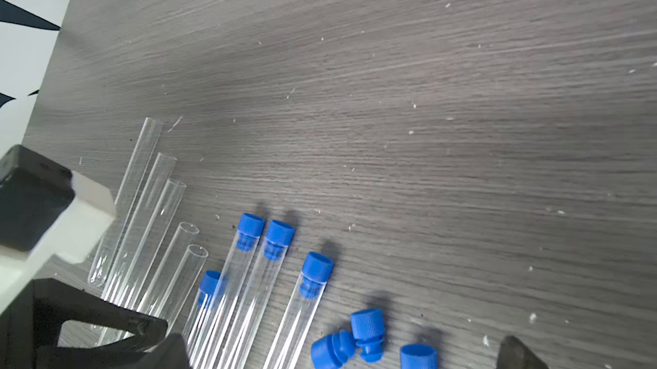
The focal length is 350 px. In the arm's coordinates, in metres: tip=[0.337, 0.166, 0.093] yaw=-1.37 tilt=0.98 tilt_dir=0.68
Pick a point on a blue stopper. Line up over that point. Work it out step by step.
Blue stopper: at (418, 358)
Where the gripper would land: (456, 330)
Gap right in the picture ≈ -0.013 m
Gap up in the picture ≈ -0.010 m
Picture right, in the arm's axes = (cos(yaw), sin(yaw)) = (cos(-1.37), sin(-1.37)) = (0.199, -0.980)
Picture up, in the arm's axes = (-sin(yaw), cos(yaw)) = (0.980, 0.199)
Move = gap right × picture right + gap up × picture up = -0.013 × (0.199, -0.980) + (-0.010) × (0.980, 0.199) = (-0.012, 0.011) m
Goal = tip + move = (0.337, 0.166) + (-0.012, 0.011) = (0.325, 0.177) m
Length of the move = √((-0.012)² + 0.011²) = 0.016 m
Lined up to begin with (within 0.02 m)? 0.016 < 0.02, so yes
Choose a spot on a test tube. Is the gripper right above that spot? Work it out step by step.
Test tube: at (316, 272)
Where the gripper would land: (456, 330)
Gap right in the picture ≈ -0.071 m
Gap up in the picture ≈ 0.024 m
Picture right, in the arm's axes = (cos(yaw), sin(yaw)) = (cos(-1.37), sin(-1.37)) = (0.199, -0.980)
Picture up, in the arm's axes = (-sin(yaw), cos(yaw)) = (0.980, 0.199)
Move = gap right × picture right + gap up × picture up = -0.071 × (0.199, -0.980) + 0.024 × (0.980, 0.199) = (0.009, 0.074) m
Goal = tip + move = (0.337, 0.166) + (0.009, 0.074) = (0.346, 0.240) m
Length of the move = √(0.009² + 0.074²) = 0.075 m
Lined up (within 0.02 m)? 0.075 ≥ 0.02, so no
